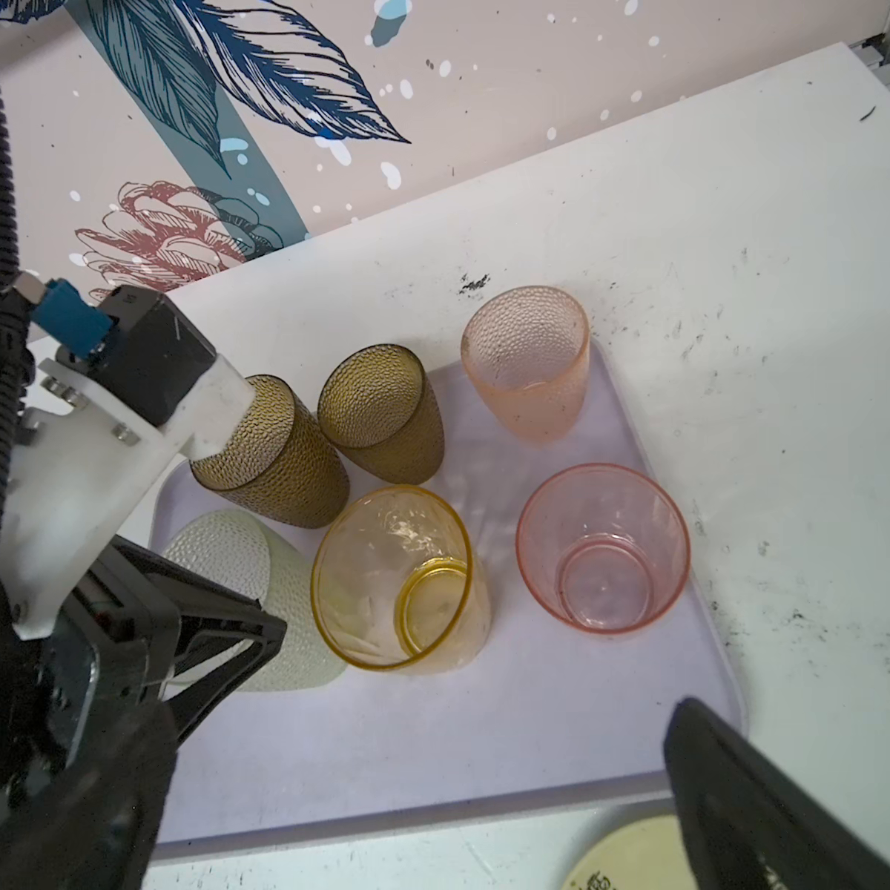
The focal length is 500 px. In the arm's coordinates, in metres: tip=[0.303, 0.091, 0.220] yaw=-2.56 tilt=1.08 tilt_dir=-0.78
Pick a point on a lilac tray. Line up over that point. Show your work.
Lilac tray: at (535, 730)
Where the gripper would land: (563, 759)
Error right in the picture ~ -0.013 m
Error up in the picture ~ 0.013 m
Picture right, in the arm's axes = (cos(yaw), sin(yaw)) = (cos(-2.56), sin(-2.56)) = (-0.836, -0.549)
Picture up, in the arm's axes = (-sin(yaw), cos(yaw)) = (0.549, -0.836)
Move = error right * picture right + error up * picture up = -0.013 * (-0.836, -0.549) + 0.013 * (0.549, -0.836) = (0.018, -0.004) m
Target = tip + move = (0.303, 0.091) + (0.018, -0.004) = (0.321, 0.087) m
Distance to move = sqrt(0.018**2 + (-0.004)**2) = 0.018 m
Lined up before the move (within 0.02 m)? 0.018 < 0.02, so yes
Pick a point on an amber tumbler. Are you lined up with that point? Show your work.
Amber tumbler: at (366, 403)
Where the gripper would land: (563, 759)
Error right in the picture ~ -0.098 m
Error up in the picture ~ 0.204 m
Picture right, in the arm's axes = (cos(yaw), sin(yaw)) = (cos(-2.56), sin(-2.56)) = (-0.836, -0.549)
Picture up, in the arm's axes = (-sin(yaw), cos(yaw)) = (0.549, -0.836)
Move = error right * picture right + error up * picture up = -0.098 * (-0.836, -0.549) + 0.204 * (0.549, -0.836) = (0.194, -0.117) m
Target = tip + move = (0.303, 0.091) + (0.194, -0.117) = (0.497, -0.026) m
Distance to move = sqrt(0.194**2 + (-0.117)**2) = 0.227 m
Lined up (within 0.02 m)? 0.227 >= 0.02, so no
